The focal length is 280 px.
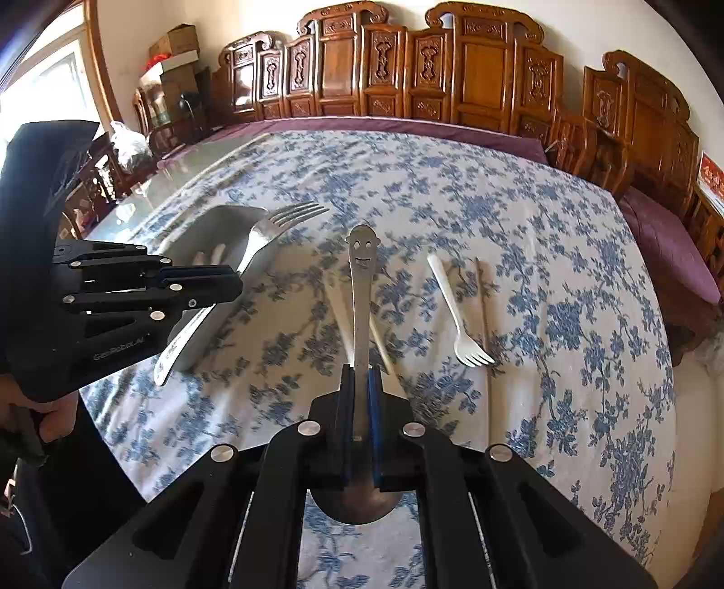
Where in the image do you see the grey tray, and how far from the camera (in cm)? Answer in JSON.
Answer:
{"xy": [213, 227], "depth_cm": 35.0}

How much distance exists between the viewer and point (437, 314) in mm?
262

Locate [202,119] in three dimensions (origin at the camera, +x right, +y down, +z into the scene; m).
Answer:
(-1.090, -1.291, 1.378)

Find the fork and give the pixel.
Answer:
[272,227]

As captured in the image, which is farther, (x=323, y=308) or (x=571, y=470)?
(x=323, y=308)

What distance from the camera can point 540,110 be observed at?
2.517 feet

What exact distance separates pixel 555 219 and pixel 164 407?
582 millimetres

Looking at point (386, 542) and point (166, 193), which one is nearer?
point (386, 542)

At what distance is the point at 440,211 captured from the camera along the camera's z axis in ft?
1.206

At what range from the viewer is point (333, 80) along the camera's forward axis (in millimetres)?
1081

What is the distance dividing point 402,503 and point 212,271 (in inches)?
8.09

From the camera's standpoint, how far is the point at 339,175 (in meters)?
0.461

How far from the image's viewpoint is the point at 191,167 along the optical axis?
2.179ft

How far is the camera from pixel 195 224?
1.062ft

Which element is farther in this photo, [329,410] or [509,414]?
[509,414]

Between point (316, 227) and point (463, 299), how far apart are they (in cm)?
21.4

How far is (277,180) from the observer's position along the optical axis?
480mm

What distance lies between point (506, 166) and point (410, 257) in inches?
14.44

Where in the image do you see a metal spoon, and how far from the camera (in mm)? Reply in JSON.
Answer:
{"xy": [362, 267], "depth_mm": 155}

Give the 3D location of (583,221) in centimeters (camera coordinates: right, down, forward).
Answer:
(37.9, -14.3, 34.6)
